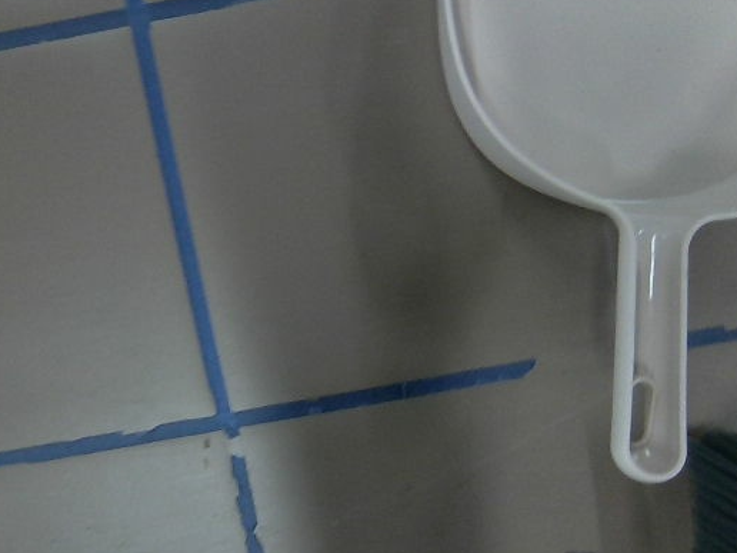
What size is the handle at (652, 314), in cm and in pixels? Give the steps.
Actual size ≈ 13.1 cm
Edge pixels: (647, 482), (656, 219)
Size in the image = √((656 - 647)² + (482 - 219)²) = 263 px
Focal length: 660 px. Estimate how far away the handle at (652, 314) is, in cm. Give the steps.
Distance from the camera = focal length × actual size / size in the image = 660 × 13.1 / 263 = 32.9 cm
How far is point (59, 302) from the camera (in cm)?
38.9
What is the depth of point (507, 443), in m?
0.394
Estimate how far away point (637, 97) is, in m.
0.373
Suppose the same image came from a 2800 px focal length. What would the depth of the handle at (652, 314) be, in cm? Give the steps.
Distance from the camera = focal length × actual size / size in the image = 2800 × 13.1 / 263 = 139.5 cm
